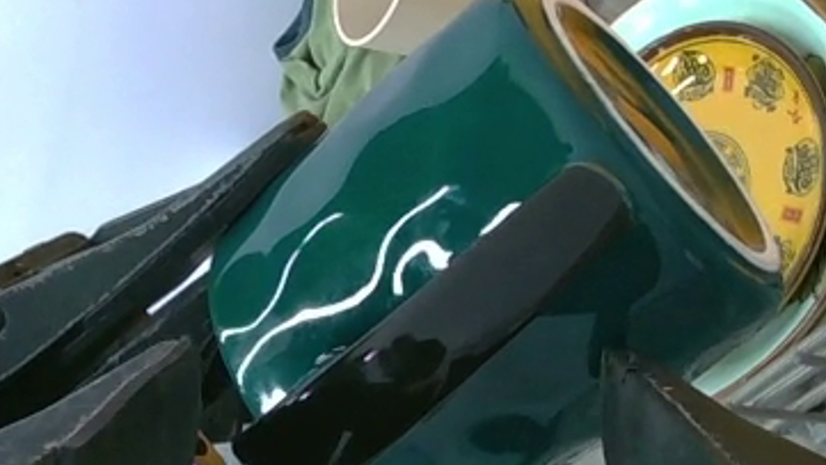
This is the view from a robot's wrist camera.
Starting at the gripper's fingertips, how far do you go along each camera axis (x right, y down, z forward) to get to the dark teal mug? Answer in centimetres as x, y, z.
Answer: (1.9, -2.4, -1.5)
